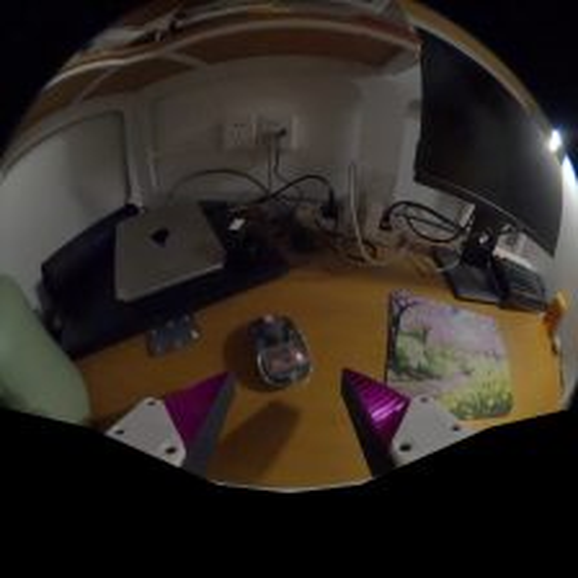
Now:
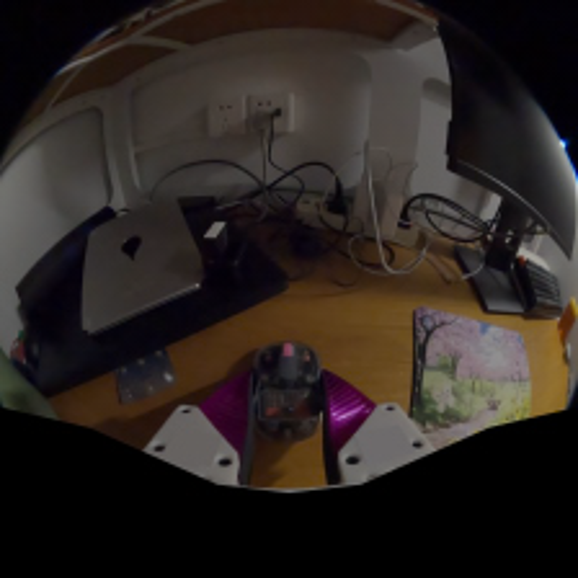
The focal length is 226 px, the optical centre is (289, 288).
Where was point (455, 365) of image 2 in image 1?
[426, 334]
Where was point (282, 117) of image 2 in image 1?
[287, 136]
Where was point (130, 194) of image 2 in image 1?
[148, 195]
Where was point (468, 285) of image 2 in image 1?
[442, 277]
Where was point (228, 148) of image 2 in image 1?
[239, 160]
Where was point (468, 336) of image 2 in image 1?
[438, 315]
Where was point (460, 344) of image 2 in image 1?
[431, 320]
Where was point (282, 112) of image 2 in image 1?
[287, 132]
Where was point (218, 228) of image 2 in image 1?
[238, 223]
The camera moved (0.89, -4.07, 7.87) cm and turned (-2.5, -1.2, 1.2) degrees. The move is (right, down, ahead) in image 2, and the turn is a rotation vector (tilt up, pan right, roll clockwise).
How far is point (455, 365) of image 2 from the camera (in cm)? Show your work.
Same point in image 1: (426, 334)
Lens distortion: too large to triangulate
Estimated depth ≈ 20.3 cm
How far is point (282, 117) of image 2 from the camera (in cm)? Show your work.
Same point in image 1: (287, 136)
Lens distortion: too large to triangulate
Estimated depth ≈ 33.3 cm
